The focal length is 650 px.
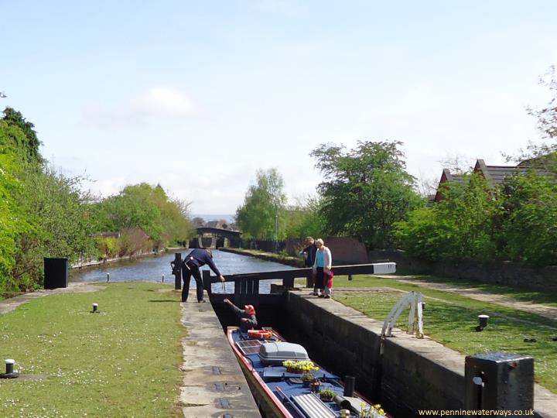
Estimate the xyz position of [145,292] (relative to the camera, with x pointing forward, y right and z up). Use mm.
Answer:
(20719, -4252, -2665)

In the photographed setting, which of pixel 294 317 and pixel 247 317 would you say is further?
pixel 294 317

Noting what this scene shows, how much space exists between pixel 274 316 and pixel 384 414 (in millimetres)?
13799

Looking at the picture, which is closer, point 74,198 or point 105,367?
point 105,367

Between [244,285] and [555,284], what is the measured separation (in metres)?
10.5

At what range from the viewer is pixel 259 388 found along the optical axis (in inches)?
453

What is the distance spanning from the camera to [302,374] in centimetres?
1210

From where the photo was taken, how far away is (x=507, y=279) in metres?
24.3

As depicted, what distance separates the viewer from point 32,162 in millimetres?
29578

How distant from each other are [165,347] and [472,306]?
9.60 m

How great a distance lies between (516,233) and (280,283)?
30.9 feet

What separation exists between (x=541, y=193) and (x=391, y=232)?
20343mm

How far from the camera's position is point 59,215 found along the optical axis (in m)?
27.3

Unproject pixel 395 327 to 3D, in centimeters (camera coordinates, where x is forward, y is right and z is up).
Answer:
(1382, 251, -254)

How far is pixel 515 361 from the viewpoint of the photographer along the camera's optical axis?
17.3 feet

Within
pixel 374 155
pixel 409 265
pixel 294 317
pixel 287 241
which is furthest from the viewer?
pixel 287 241

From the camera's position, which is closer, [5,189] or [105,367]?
[105,367]

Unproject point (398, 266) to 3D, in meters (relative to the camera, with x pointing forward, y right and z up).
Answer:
(35.91, 6.64, -3.20)

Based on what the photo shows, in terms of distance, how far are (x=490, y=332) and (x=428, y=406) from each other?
2780mm

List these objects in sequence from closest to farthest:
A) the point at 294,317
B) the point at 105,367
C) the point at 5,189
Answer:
the point at 105,367 → the point at 5,189 → the point at 294,317

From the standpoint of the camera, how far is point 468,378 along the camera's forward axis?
5562 millimetres

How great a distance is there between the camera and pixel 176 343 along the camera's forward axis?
1173cm

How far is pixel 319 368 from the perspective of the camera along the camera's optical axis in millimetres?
12594
